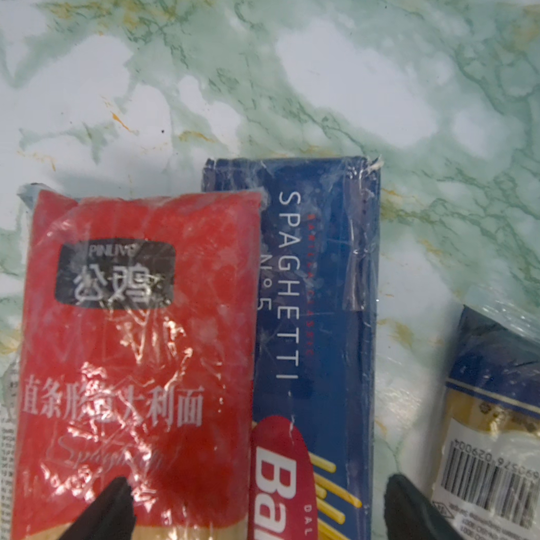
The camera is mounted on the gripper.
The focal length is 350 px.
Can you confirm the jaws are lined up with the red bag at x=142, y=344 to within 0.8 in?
No.
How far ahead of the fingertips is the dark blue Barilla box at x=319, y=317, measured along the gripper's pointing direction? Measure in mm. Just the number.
55
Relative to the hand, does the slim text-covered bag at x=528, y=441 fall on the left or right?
right
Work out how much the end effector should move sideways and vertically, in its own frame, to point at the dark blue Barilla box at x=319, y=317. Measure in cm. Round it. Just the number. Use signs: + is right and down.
[+3, -2]
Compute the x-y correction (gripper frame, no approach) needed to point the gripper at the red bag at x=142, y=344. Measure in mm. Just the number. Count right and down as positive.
[-34, -25]
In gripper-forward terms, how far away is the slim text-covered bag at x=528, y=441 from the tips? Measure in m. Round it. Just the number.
0.03
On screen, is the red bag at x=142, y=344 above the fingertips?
Yes.
